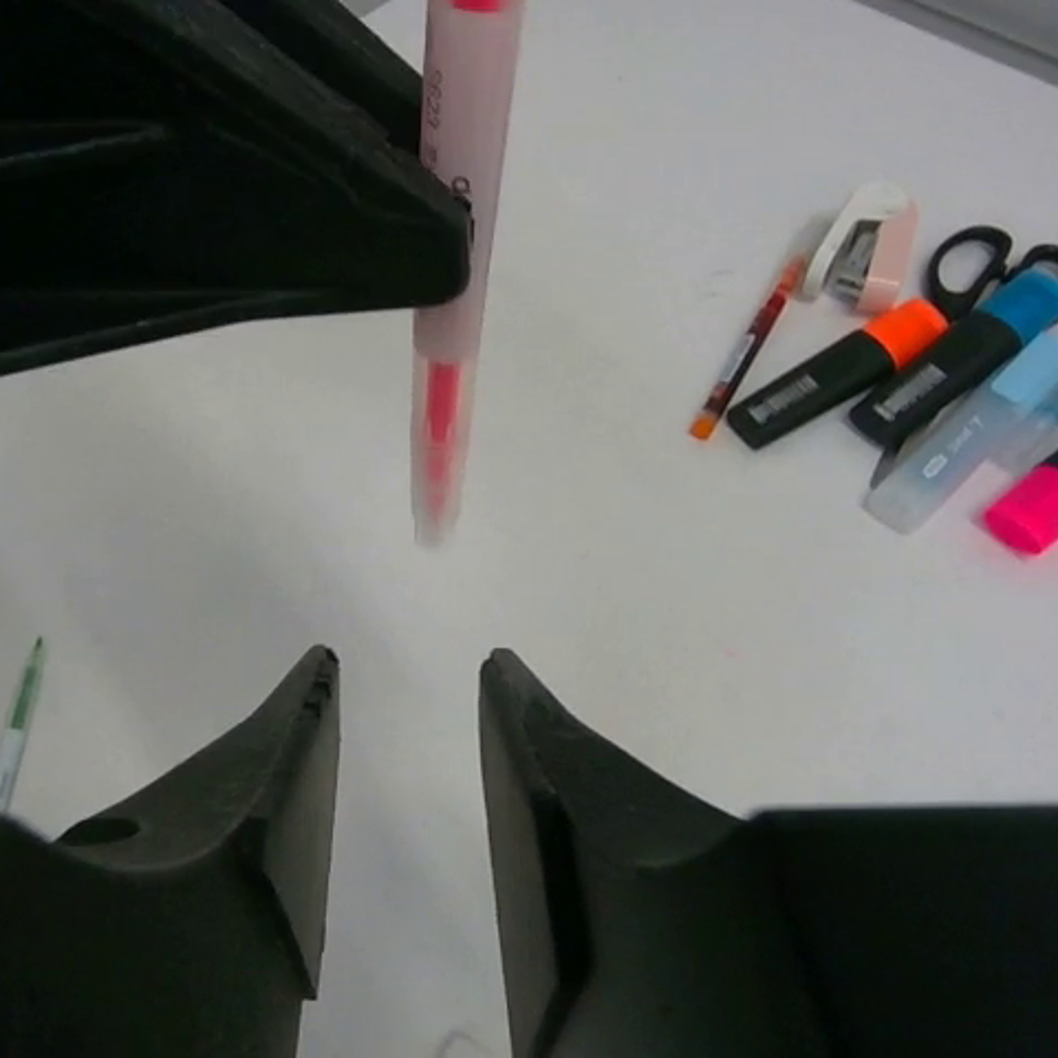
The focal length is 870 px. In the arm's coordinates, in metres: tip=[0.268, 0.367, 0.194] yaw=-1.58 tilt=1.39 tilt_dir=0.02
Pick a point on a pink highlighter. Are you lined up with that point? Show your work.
Pink highlighter: pixel (470, 38)
Spot straight below the gripper: (514, 876)
Error right in the image ≈ 0.023 m (measured parallel to the ground, though from here the point appears left of the landing spot)
Error up in the image ≈ 0.032 m
Image right, in the arm's axes = (cos(yaw), sin(yaw)) = (cos(-1.58), sin(-1.58)) = (-0.009, -1.000)
Image up, in the arm's axes = (-sin(yaw), cos(yaw)) = (1.000, -0.009)
Move = error right · image right + error up · image up = 0.023 · (-0.009, -1.000) + 0.032 · (1.000, -0.009) = (0.032, -0.023) m
Goal = tip + move = (0.268, 0.367) + (0.032, -0.023) = (0.300, 0.344) m
Distance to move = √(0.032² + (-0.023)²) = 0.039 m
Lined up (within 0.02 m)? 0.039 ≥ 0.02, so no
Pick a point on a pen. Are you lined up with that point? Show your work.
Pen: pixel (759, 329)
Spot straight below the gripper: (514, 876)
Error right in the image ≈ 0.134 m
Error up in the image ≈ 0.236 m
Image right, in the arm's axes = (cos(yaw), sin(yaw)) = (cos(-1.58), sin(-1.58)) = (-0.009, -1.000)
Image up, in the arm's axes = (-sin(yaw), cos(yaw)) = (1.000, -0.009)
Move = error right · image right + error up · image up = 0.134 · (-0.009, -1.000) + 0.236 · (1.000, -0.009) = (0.235, -0.136) m
Goal = tip + move = (0.268, 0.367) + (0.235, -0.136) = (0.503, 0.231) m
Distance to move = √(0.235² + (-0.136)²) = 0.272 m
Lined up (within 0.02 m)? 0.272 ≥ 0.02, so no
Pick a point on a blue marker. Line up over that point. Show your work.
Blue marker: pixel (1019, 457)
Spot straight below the gripper: (514, 876)
Error right in the image ≈ 0.225 m
Error up in the image ≈ 0.155 m
Image right, in the arm's axes = (cos(yaw), sin(yaw)) = (cos(-1.58), sin(-1.58)) = (-0.009, -1.000)
Image up, in the arm's axes = (-sin(yaw), cos(yaw)) = (1.000, -0.009)
Move = error right · image right + error up · image up = 0.225 · (-0.009, -1.000) + 0.155 · (1.000, -0.009) = (0.153, -0.226) m
Goal = tip + move = (0.268, 0.367) + (0.153, -0.226) = (0.421, 0.141) m
Distance to move = √(0.153² + (-0.226)²) = 0.273 m
Lined up to begin with (within 0.02 m)? 0.273 ≥ 0.02, so no
